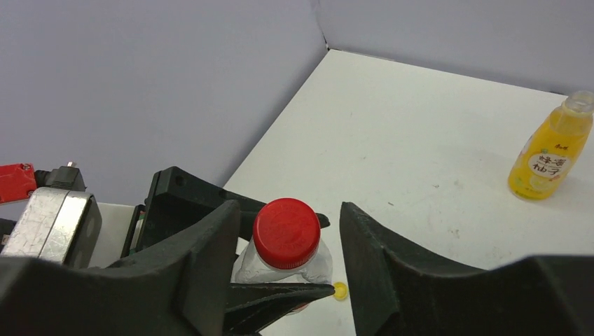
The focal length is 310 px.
1. Destination is the red cap @ (287, 223). Moving the labelled bottle @ (549, 154) there: closer to the camera or farther from the camera?
closer
2. Relative to the red cap @ (287, 223), which way is the labelled bottle @ (549, 154) in the photo: right or left?
right
3. in the picture, is the labelled bottle @ (549, 154) down or up relative to the red cap @ (287, 223)?
up
